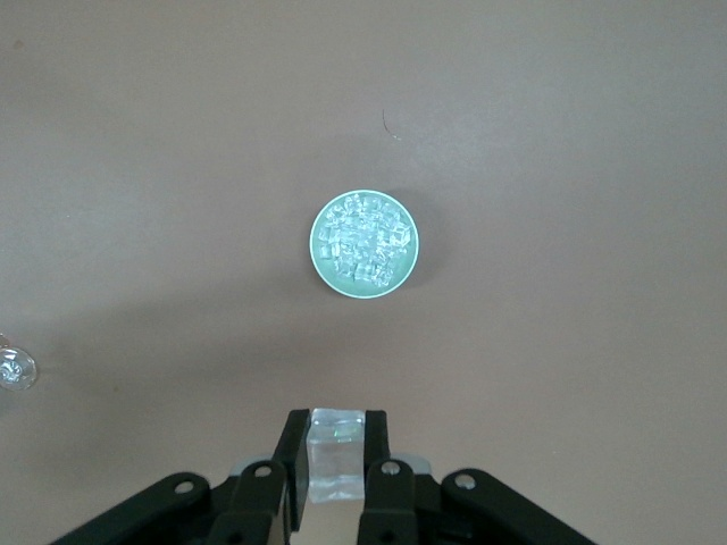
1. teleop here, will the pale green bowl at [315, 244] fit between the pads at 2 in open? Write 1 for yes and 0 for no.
0
